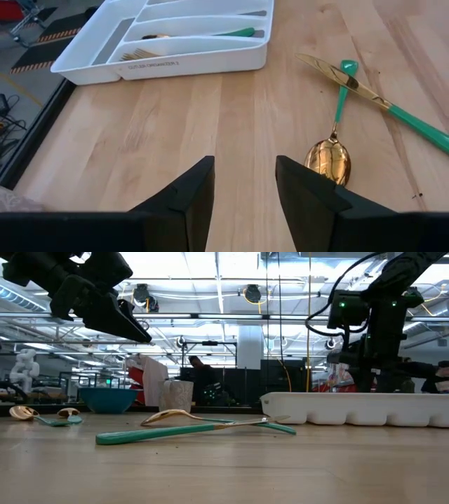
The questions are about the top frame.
the knife at (350, 82) lateral position vs fingertips (cm; use signs: + is right): +13.3
Cam view up-or-down from the tool axis for the knife at (350, 82): up
fingertip plane to the knife at (350, 82) (cm): 16.8
